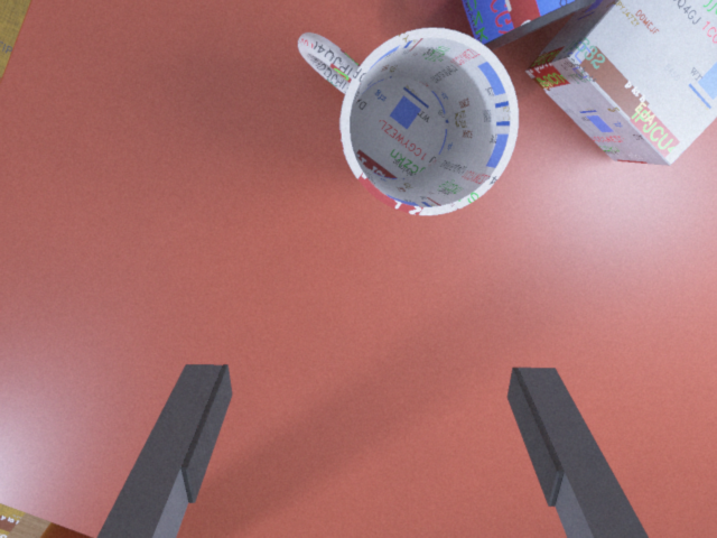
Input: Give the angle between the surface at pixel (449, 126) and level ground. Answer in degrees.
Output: 83 degrees.
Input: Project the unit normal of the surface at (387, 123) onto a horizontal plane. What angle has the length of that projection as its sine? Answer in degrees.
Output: 0 degrees.
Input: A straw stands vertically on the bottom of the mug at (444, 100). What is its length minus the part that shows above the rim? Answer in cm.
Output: 11 cm.
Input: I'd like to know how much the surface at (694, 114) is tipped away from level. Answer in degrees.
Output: 0 degrees.
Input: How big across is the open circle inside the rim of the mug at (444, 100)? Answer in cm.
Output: 8 cm.
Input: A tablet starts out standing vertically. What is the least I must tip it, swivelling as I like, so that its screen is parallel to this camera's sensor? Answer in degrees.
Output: 74 degrees.
